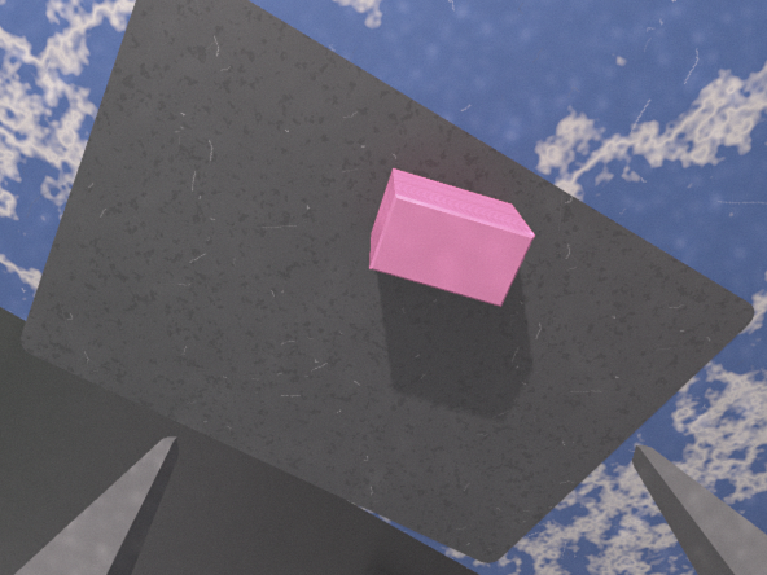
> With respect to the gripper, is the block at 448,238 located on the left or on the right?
right
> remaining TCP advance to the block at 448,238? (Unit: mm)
116 mm
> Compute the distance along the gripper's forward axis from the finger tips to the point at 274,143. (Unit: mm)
162 mm
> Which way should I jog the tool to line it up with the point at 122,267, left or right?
left
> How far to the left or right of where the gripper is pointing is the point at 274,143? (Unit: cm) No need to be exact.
left: 5 cm
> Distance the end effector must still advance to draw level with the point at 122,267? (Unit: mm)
166 mm
